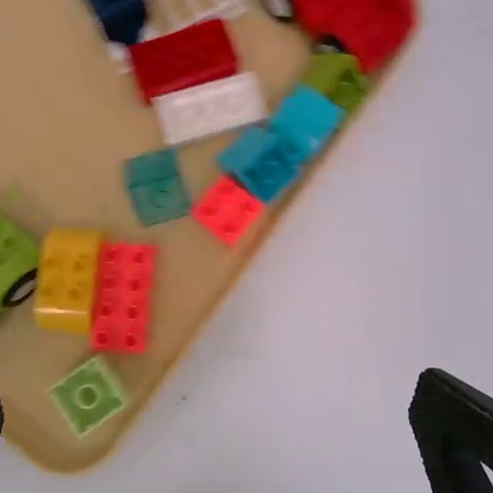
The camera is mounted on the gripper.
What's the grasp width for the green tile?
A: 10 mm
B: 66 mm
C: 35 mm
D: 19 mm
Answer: C
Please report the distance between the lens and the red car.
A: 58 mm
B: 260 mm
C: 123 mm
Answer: B
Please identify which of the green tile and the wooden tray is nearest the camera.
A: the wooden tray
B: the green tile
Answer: B
